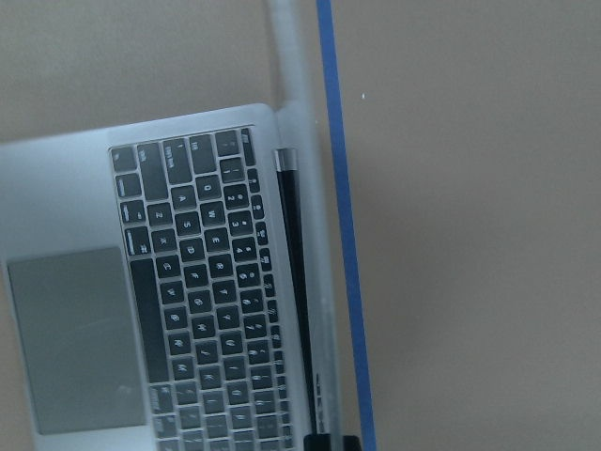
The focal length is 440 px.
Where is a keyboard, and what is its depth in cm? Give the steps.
Position in the image: (192, 213)
Edge pixels: (137, 308), (273, 286)
Span in pixels = √((273 − 137)² + (308 − 286)²) = 138 px
True span ≈ 9.9 cm
Depth = focal length × true span / span in pixels = 440 × 9.9 / 138 = 31.6 cm
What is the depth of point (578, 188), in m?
0.320
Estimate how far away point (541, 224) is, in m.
0.323
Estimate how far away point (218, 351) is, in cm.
31.5
